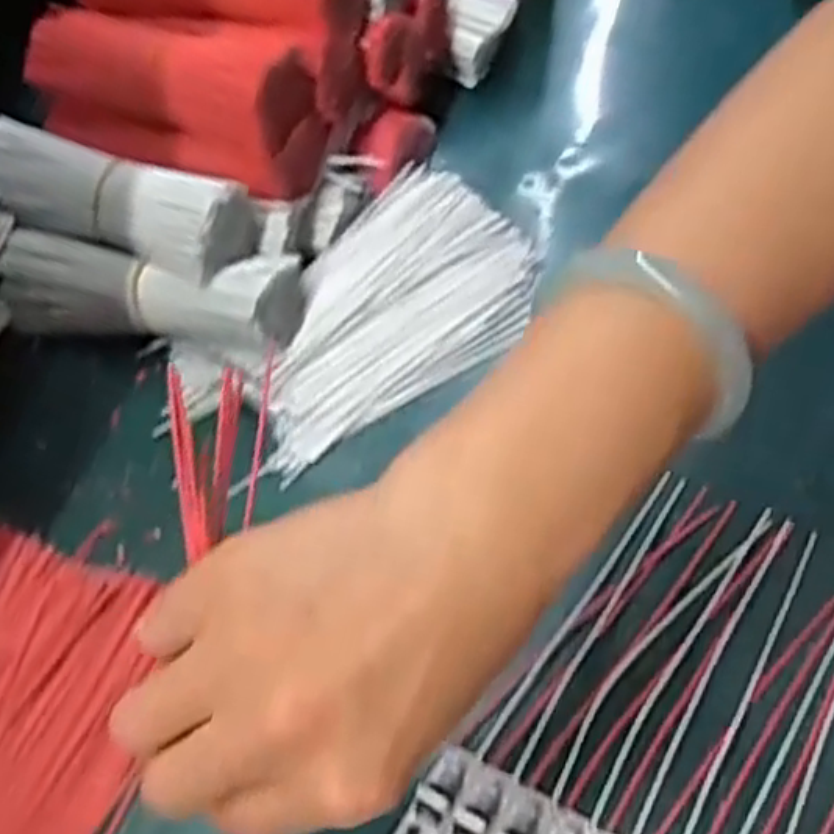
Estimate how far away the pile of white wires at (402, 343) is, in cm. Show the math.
Edge pixels: (267, 468), (514, 223)
Actual size ≈ 16.0 cm
Size in pixels = √((514 - 267)² + (468 - 223)²) = 348 px
Focal length ≈ 1020 px
Distance = focal length · actual size / size in pixels = 1020 · 16.0 / 348 = 46.9 cm
